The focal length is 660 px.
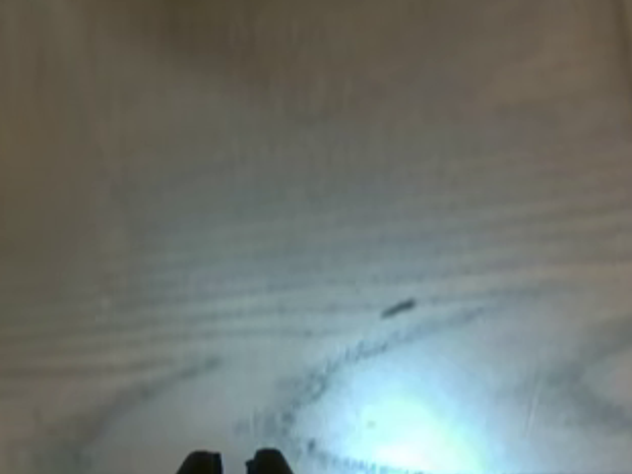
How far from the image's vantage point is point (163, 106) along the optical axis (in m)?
0.234

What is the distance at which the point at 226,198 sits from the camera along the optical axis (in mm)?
242

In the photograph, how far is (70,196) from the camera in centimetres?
23.9

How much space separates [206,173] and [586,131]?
0.134 m

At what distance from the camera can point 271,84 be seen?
235mm

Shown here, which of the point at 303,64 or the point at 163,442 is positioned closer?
the point at 303,64

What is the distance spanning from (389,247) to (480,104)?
0.193 ft

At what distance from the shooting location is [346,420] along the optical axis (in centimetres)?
26.2

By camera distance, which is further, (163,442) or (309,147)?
(163,442)

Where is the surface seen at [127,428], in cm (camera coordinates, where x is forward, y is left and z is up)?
(25.9, 7.7, -7.8)

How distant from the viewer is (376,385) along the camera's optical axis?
0.852 ft

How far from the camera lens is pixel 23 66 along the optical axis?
0.750 ft

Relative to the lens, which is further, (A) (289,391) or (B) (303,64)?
(A) (289,391)

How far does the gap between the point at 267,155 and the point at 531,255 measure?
103 millimetres

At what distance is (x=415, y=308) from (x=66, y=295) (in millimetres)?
134

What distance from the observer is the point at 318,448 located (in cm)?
26.4

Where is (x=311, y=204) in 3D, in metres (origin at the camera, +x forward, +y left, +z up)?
(0.244, 0.002, 0.012)

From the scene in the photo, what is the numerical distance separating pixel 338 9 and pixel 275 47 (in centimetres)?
2.5

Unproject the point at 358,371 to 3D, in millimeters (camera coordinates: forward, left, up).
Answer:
(258, -16, -52)

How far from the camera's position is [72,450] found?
10.24 inches

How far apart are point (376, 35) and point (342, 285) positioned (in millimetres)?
90
